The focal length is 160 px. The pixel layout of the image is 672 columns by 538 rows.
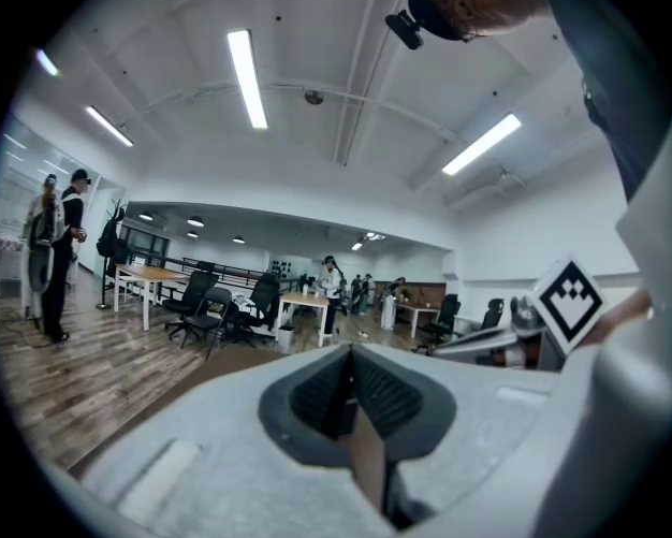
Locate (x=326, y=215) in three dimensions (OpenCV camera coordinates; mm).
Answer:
(-166, -955, 2781)

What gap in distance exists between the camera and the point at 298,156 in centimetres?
275.4

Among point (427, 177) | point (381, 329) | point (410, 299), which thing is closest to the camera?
point (427, 177)

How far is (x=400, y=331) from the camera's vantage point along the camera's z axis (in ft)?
12.697

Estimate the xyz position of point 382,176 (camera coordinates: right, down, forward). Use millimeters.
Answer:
(947, -1905, 2960)

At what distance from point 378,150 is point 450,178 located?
59.97 inches

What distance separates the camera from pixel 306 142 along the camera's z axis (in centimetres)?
256.8

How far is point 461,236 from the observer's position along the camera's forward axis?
300.0 centimetres

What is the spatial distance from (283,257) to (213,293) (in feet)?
10.359

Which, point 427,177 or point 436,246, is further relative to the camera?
point 436,246

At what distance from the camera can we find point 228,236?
4.532m

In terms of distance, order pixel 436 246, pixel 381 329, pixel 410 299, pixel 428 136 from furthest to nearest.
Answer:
pixel 410 299 → pixel 381 329 → pixel 436 246 → pixel 428 136

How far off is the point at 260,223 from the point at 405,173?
4.252 meters

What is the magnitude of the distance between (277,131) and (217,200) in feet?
5.583

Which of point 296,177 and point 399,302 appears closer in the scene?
point 296,177

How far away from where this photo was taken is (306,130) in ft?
7.524

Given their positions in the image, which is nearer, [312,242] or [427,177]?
[427,177]

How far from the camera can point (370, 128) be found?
1.991 metres

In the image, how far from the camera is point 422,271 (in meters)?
4.406

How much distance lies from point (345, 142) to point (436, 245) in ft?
8.725

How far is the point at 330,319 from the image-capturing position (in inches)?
120.31

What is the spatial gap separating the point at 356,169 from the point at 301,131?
127.7cm

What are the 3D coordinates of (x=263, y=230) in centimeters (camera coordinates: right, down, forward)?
(-225.8, -119.2, 473.3)
